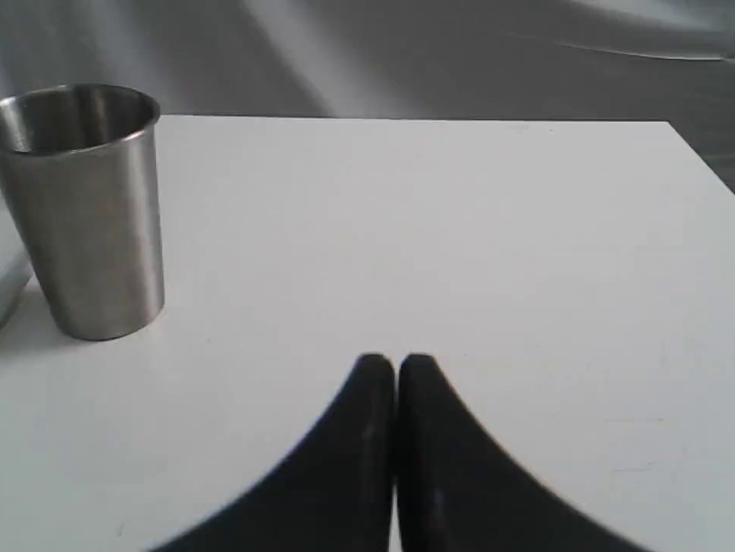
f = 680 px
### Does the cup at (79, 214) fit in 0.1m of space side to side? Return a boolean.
True

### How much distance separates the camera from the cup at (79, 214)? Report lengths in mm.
Its depth is about 342mm.

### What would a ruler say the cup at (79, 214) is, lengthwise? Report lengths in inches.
I'd put the cup at (79, 214) at 5.5in.

